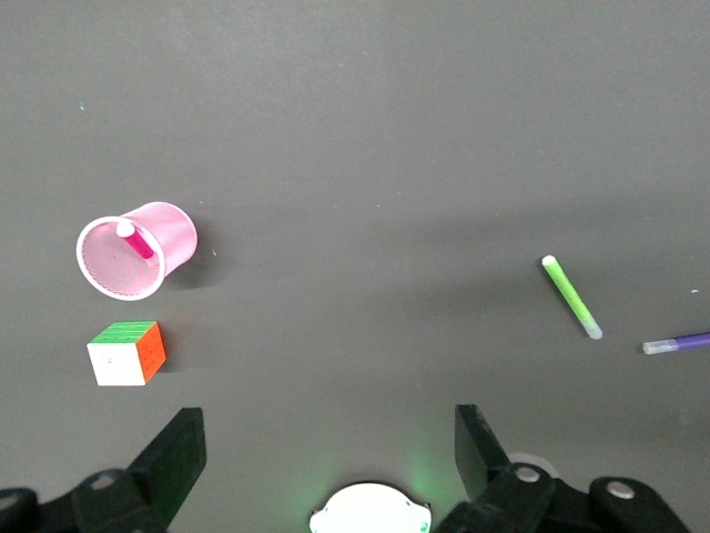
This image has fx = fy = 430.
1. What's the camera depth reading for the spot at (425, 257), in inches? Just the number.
20
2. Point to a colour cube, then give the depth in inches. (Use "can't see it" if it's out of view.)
(128, 351), 20 inches
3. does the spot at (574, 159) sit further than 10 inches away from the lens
Yes
